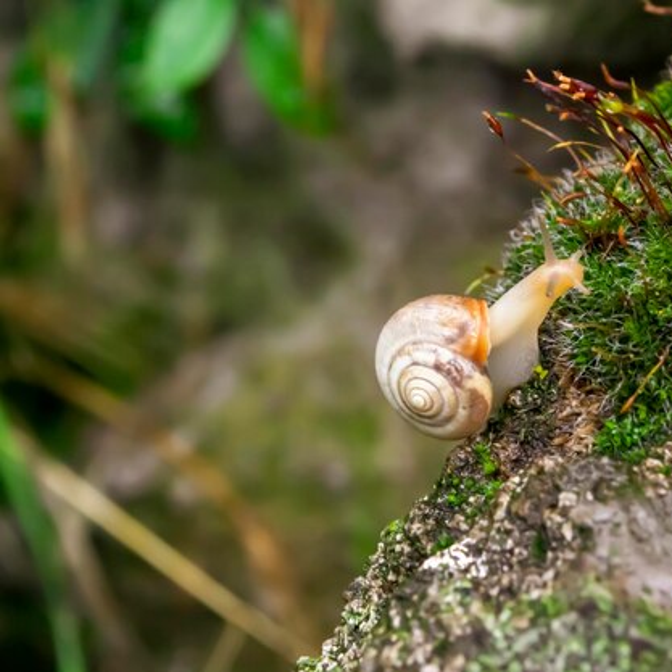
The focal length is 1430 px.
**Which is farther out, the snail shell or the green leaf at (279, 70)?**
The green leaf is the more distant one.

**In this image, is the snail shell narrower than 3 centimeters?**
yes

**Can you estimate how far the green leaf at (279, 70) is from the snail shell at (437, 365)? I need it in cm. Round it.**
11 centimeters or so.

